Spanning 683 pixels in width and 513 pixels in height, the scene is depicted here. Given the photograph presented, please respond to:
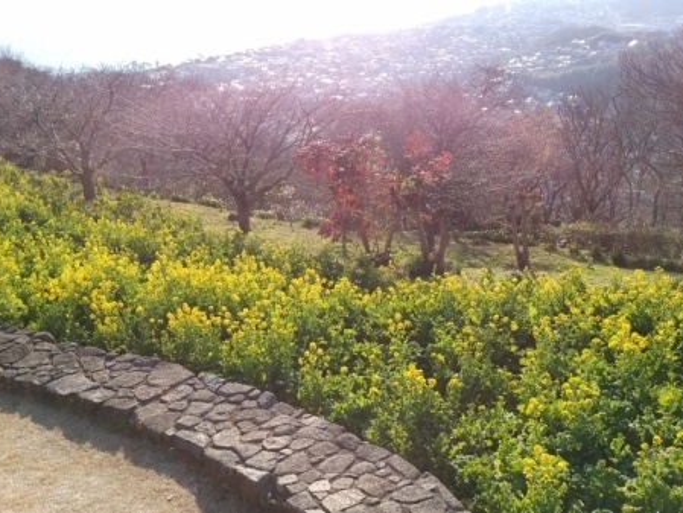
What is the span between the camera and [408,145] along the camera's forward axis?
46.3 ft

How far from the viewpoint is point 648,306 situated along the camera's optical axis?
25.5 ft

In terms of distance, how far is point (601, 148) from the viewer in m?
28.3

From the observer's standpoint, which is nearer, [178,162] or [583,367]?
[583,367]

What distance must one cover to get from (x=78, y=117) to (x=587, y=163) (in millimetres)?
16885

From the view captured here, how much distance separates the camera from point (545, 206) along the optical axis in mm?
26165

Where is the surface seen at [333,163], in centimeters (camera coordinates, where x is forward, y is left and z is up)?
(1349, 13, 153)

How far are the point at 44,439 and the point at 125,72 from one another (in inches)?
762

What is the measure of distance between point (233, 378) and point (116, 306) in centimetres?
187

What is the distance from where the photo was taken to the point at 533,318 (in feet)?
25.3

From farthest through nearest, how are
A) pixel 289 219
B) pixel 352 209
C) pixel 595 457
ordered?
pixel 289 219
pixel 352 209
pixel 595 457

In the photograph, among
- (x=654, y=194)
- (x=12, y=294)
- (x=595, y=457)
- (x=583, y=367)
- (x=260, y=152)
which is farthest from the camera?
(x=654, y=194)

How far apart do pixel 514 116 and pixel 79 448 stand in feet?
56.1

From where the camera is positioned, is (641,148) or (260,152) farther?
(641,148)

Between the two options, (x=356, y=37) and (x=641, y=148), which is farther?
(x=356, y=37)

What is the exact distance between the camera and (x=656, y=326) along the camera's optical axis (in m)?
7.25

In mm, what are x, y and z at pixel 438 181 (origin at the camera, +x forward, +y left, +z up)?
(14320, -1707, 1307)

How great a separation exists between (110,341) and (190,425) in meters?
2.04

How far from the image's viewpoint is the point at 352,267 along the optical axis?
11.5m

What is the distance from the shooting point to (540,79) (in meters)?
57.9

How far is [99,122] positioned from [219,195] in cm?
528

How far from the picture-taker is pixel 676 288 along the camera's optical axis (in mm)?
8875

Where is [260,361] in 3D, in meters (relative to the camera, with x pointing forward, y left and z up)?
(6.65, 0.66, -0.86)
